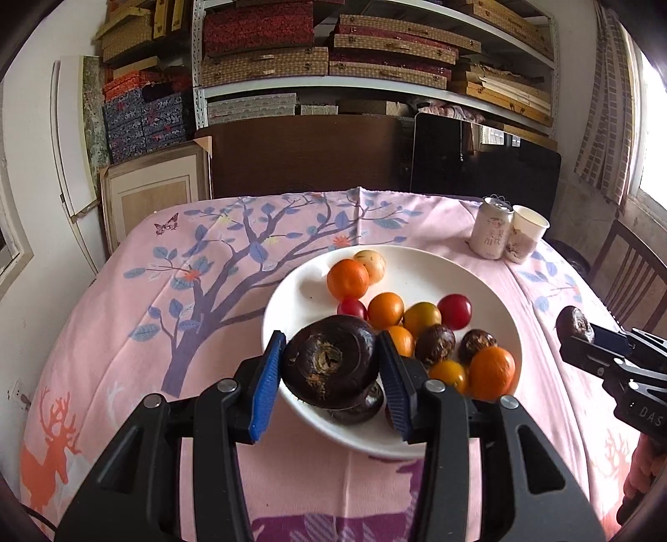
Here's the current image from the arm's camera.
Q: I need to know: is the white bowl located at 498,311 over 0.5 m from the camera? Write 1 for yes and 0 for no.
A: 0
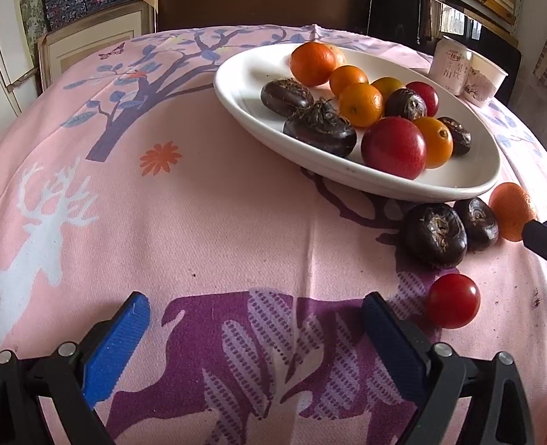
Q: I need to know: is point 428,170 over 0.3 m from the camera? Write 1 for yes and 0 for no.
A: 0
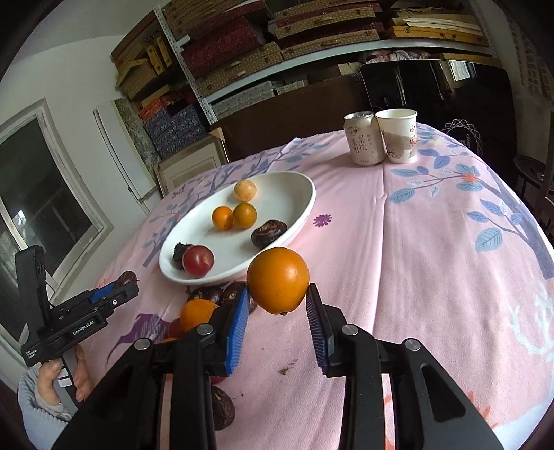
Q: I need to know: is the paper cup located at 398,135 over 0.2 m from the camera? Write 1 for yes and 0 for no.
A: 1
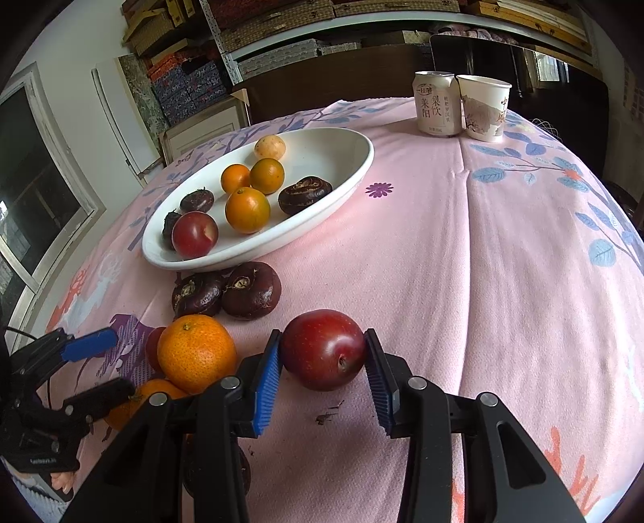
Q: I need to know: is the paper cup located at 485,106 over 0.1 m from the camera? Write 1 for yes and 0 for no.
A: 1
